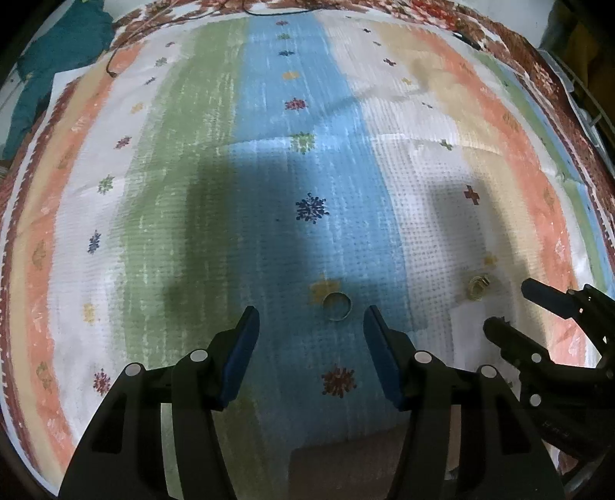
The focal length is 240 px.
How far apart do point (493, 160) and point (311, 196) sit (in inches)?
8.42

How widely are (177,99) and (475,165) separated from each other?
32.2cm

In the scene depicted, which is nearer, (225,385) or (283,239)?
(225,385)

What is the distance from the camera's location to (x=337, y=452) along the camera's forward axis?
0.383 ft

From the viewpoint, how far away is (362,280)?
0.495 ft

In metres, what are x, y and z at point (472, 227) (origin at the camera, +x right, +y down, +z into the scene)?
(0.134, -0.022, 0.164)

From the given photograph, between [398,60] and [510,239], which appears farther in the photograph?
[398,60]

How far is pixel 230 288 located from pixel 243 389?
6.5cm

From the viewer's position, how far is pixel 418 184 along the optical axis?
170mm

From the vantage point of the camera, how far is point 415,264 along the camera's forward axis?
15.4 cm

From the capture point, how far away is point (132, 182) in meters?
0.156

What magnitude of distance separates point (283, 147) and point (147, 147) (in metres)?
0.134

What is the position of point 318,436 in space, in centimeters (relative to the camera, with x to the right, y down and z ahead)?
(0.5, 11.9, 12.1)

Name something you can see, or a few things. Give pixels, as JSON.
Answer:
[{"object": "plain metal ring band", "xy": [337, 306]}]

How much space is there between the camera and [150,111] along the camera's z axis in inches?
7.12

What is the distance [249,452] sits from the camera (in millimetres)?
110

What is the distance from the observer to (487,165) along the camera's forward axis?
0.186 metres

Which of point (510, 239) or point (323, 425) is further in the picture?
point (510, 239)
